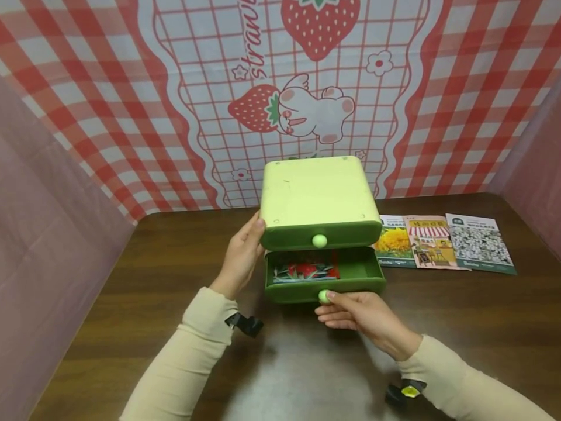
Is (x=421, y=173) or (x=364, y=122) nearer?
(x=364, y=122)

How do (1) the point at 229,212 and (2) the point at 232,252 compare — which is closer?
(2) the point at 232,252

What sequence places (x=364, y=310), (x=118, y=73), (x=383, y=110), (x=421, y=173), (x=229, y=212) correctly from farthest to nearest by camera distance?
(x=229, y=212) → (x=421, y=173) → (x=383, y=110) → (x=118, y=73) → (x=364, y=310)

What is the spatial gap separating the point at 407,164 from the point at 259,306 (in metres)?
0.499

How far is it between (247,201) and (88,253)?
38.8cm

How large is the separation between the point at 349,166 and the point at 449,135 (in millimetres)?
275

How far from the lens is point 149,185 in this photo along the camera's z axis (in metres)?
0.746

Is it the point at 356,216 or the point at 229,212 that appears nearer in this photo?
the point at 356,216

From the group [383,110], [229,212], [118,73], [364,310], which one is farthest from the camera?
[229,212]

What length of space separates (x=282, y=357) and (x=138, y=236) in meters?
0.504

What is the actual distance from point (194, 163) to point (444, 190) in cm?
65.4

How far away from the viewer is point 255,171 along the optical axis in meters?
0.696

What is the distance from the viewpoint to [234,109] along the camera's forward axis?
1.816ft

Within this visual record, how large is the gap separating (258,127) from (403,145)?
32.7 centimetres

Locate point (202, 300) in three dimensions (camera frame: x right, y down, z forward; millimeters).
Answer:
(-112, 143, 412)

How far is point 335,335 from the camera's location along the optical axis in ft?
1.697

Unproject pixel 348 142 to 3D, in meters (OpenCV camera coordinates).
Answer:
(0.155, -0.172, 0.637)

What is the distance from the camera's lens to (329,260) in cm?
54.3

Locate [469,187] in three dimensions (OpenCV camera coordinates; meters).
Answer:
(0.509, -0.067, 0.745)

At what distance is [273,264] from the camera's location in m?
0.554

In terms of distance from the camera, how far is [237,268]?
43.4 cm

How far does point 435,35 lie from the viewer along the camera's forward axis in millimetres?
459

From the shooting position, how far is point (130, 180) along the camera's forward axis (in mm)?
726
